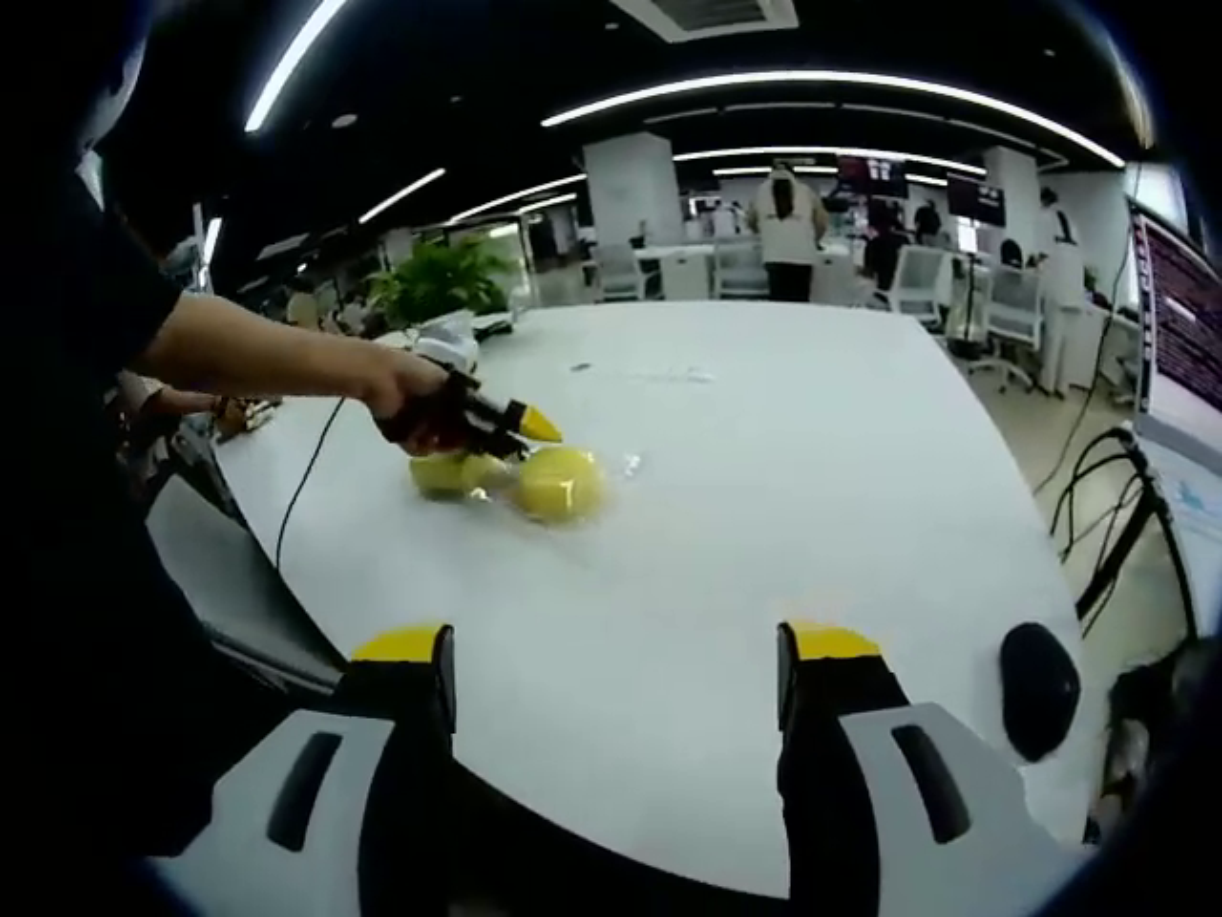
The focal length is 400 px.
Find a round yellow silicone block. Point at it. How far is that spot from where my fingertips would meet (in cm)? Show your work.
Where the fingertips would meet: at (648, 617), depth ≈ 12.8 cm
Round yellow silicone block: at (558, 488), depth ≈ 35.7 cm
Forward = object depth - fingertip depth = 35.7 - 12.8 = 22.9 cm
Right of the fingertips ≈ -6.1 cm
Down from the fingertips ≈ -2.4 cm
Distance = √(forward² + right² + down²) = √(22.9² + (-6.1)² + (-2.4)²) = 23.8 cm
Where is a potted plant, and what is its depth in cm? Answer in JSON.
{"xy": [443, 277], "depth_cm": 83.6}
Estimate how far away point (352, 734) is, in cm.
4.9
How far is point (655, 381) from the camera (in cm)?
61.9
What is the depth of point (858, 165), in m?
2.07
